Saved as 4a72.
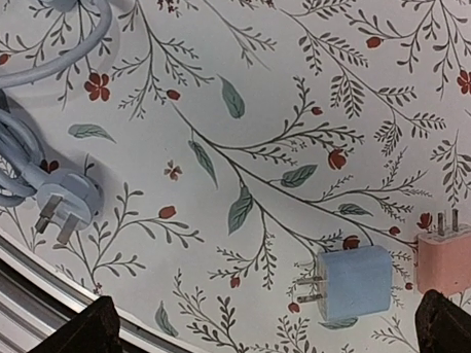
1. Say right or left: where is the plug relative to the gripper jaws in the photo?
right
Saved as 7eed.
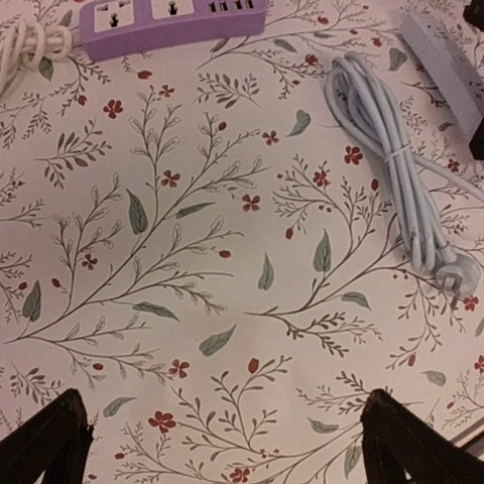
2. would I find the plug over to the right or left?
right
